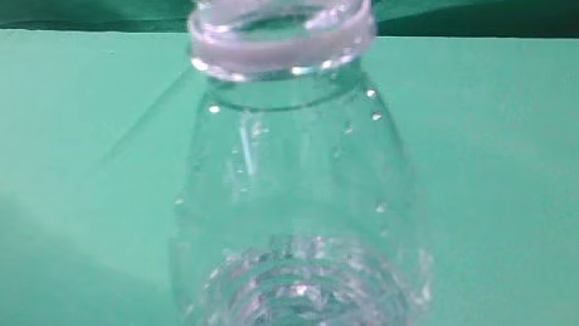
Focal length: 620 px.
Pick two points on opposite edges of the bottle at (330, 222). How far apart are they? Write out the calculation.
Physical size ≈ 12.7 cm
Edge pixels: (178, 222), (419, 222)
Apparent size = 419 − 178 = 241 px
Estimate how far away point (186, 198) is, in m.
0.36
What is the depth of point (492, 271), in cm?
27.1
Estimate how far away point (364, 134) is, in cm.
38.7
